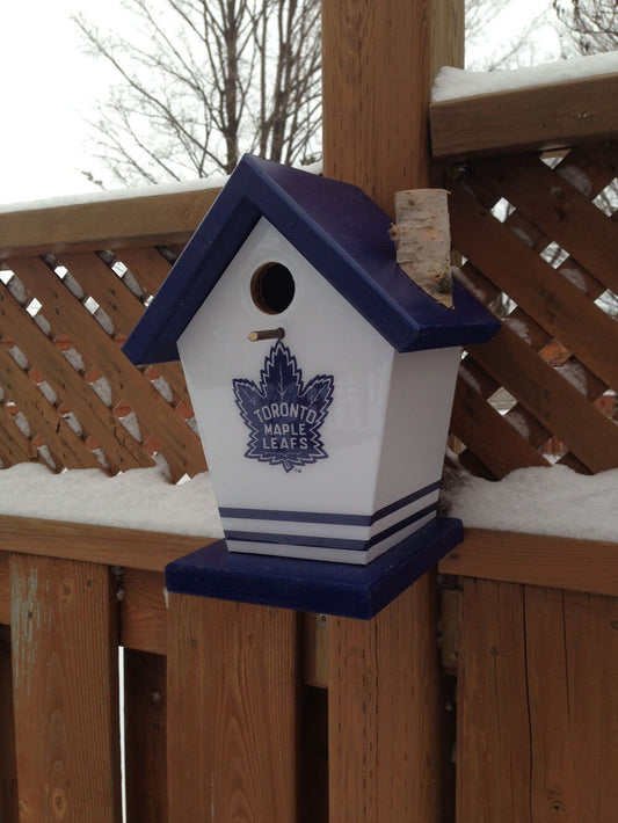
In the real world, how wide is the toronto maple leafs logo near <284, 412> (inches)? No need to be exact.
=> About 2 in.
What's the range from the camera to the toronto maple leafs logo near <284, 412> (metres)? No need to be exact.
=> About 0.69 m.
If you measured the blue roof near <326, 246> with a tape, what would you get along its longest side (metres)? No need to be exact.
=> About 0.20 m.
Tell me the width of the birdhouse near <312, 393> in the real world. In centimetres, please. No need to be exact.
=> About 20 cm.
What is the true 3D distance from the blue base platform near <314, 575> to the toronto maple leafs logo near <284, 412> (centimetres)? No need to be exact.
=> About 11 cm.
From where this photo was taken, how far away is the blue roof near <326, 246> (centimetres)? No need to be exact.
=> About 65 cm.
